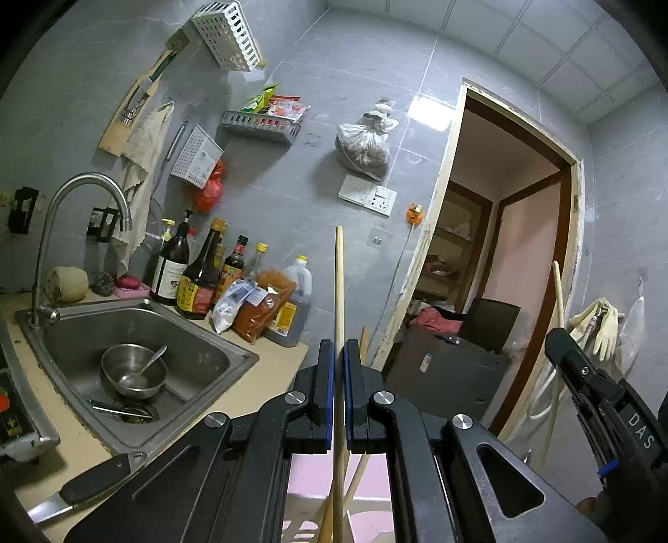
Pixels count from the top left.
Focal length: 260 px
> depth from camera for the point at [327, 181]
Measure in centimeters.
The camera is 77.6 cm from the point at [327, 181].
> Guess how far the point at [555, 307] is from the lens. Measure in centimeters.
The point at [555, 307] sits about 80.1 cm away.
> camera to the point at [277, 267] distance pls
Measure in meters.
About 0.783 m.
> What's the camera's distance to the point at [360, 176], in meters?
I'd estimate 0.766 m.
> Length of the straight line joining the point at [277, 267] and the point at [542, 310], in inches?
About 44.7 in.
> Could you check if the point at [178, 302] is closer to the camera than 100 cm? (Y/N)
Y
